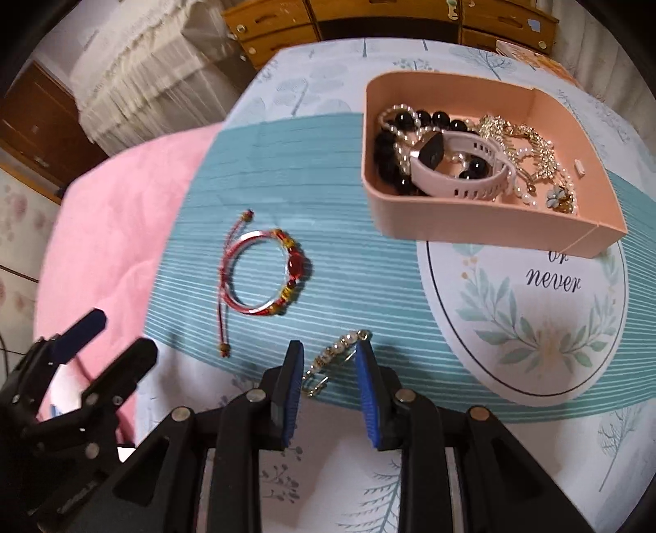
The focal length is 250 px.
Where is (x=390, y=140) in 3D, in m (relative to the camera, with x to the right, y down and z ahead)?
(0.044, -0.102, 0.155)

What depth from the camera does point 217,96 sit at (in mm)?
818

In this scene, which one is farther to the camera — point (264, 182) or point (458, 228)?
point (264, 182)

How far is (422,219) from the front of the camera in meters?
0.121

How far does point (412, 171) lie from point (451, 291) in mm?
72

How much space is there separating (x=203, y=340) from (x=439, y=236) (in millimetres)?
177

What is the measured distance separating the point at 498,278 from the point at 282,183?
0.168m

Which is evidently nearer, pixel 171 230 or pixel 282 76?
pixel 171 230

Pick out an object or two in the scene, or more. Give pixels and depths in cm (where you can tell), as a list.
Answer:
- pink tray [471,225]: 11.6 cm
- red string bracelet [262,279]
- pearl hair clip [332,361]: 14.2 cm
- pale watch [451,172]

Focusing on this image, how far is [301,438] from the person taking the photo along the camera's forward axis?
0.134 metres

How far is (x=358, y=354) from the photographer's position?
0.369 ft

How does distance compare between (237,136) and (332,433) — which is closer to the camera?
(332,433)

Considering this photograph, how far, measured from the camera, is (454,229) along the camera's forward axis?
125 millimetres

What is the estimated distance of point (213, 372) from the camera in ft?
0.524

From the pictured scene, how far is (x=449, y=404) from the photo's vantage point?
119 millimetres

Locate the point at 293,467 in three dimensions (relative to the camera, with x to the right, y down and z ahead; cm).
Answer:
(-2.3, 12.0, 13.0)

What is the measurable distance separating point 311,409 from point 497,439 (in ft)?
0.357

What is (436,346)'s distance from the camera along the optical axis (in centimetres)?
12.9
